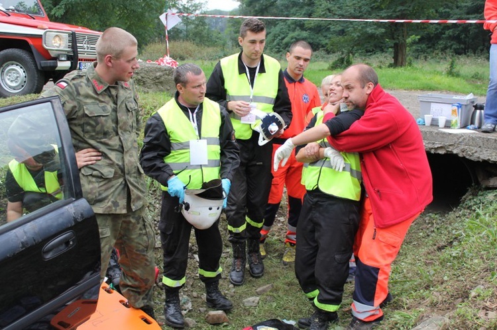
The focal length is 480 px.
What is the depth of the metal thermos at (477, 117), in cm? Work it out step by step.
Edges: (478, 102), (476, 128)
True size across the view ≈ 29.3 cm
Size in the image = √((478 - 476)² + (128 - 102)²) = 26 px
Depth = focal length × true size / size in the image = 480 × 29.3 / 26 = 540.9 cm
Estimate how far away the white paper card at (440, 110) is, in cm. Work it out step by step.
Edges: (430, 110), (451, 110)
True size across the view ≈ 24.5 cm
Size in the image = 451 - 430 = 21 px
Depth = focal length × true size / size in the image = 480 × 24.5 / 21 = 560.0 cm
